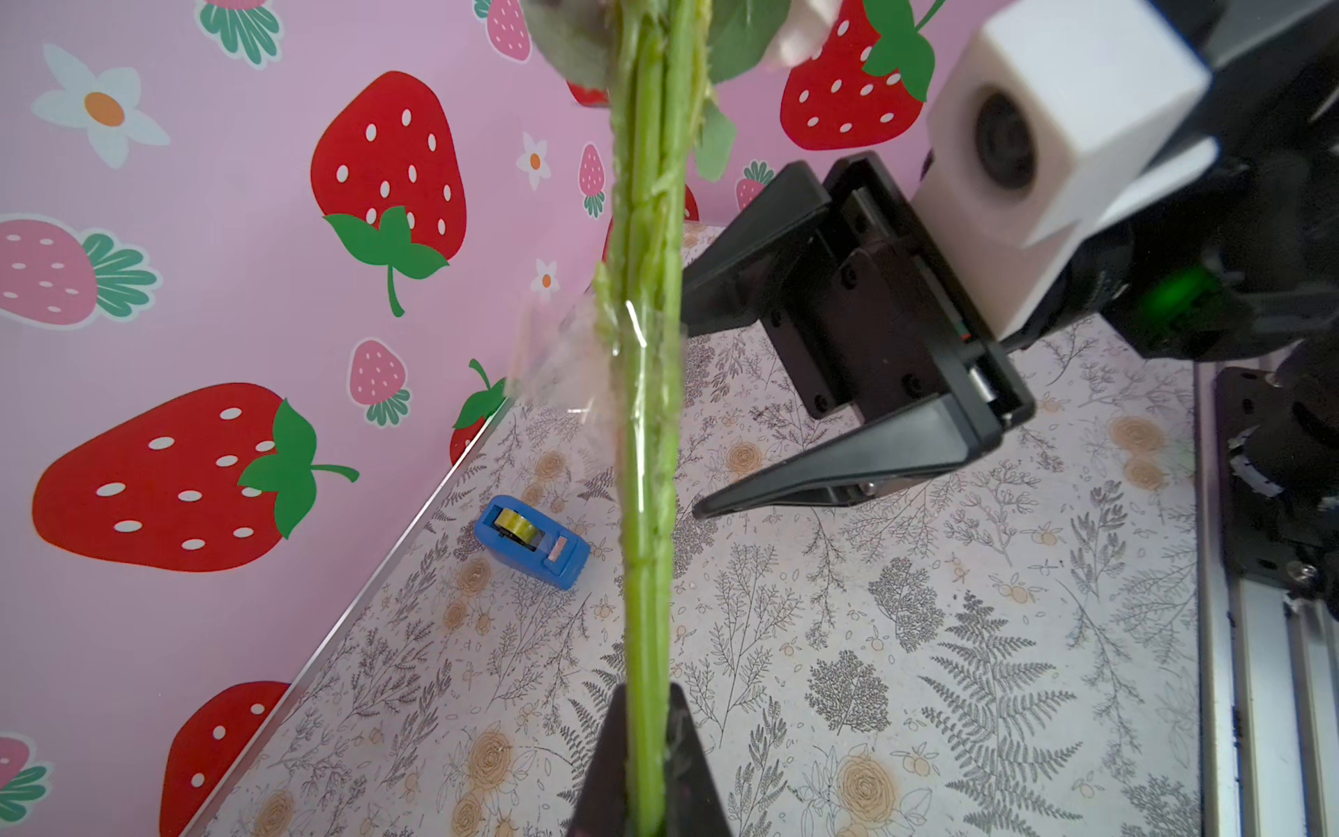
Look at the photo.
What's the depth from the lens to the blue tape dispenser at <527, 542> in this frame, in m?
0.472 m
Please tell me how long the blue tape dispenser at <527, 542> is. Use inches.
4.9 in
